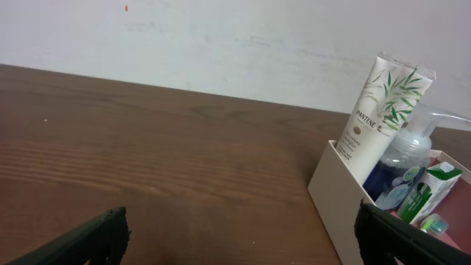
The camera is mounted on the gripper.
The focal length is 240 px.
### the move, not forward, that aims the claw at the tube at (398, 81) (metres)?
Right: 0.163 m, up: 0.014 m.

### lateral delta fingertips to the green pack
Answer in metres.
Right: 0.250 m.

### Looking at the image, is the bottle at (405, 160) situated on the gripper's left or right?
Right.

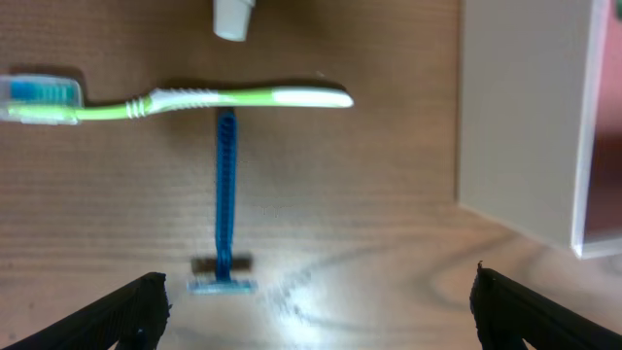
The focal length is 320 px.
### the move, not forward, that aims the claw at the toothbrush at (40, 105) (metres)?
Left: 0.142 m, up: 0.034 m.

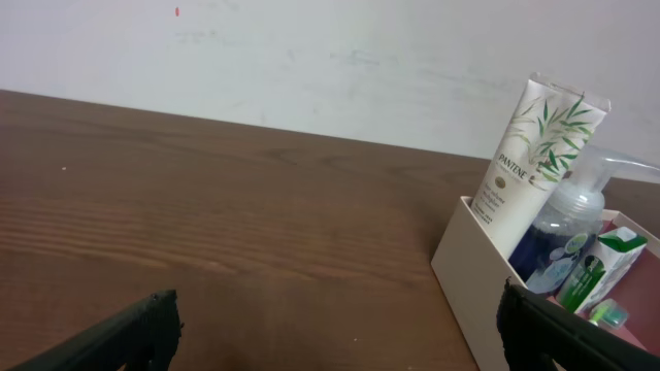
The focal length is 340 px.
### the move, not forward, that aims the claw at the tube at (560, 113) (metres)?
Right: 0.164 m, up: 0.014 m.

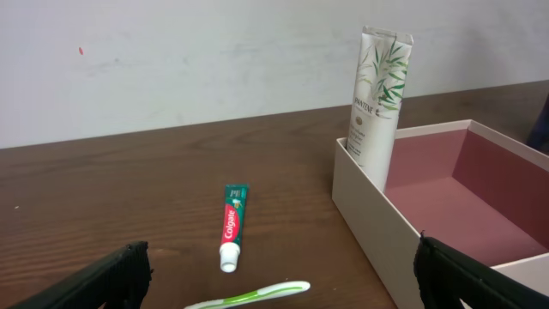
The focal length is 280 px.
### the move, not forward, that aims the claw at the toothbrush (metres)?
Right: 0.008 m, down: 0.156 m.

